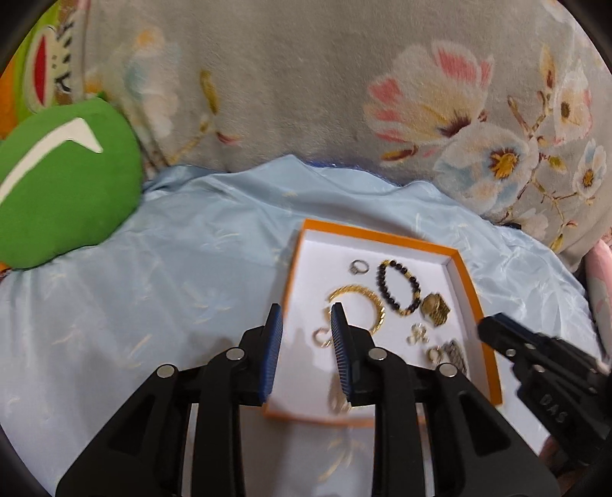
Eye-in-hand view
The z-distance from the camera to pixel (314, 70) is 9 in.
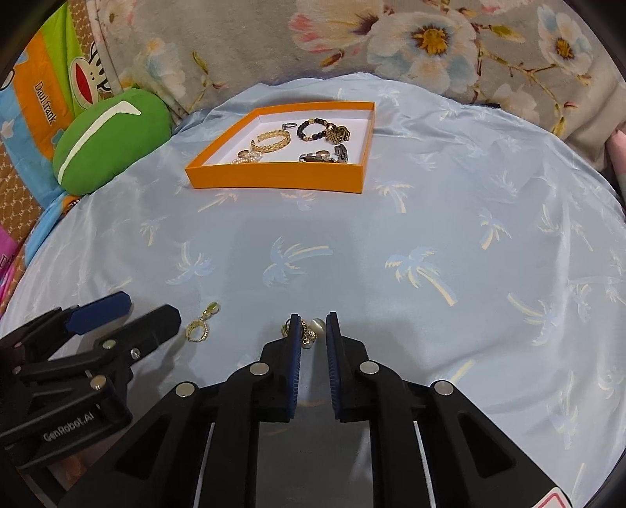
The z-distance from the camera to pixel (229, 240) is 8 in.
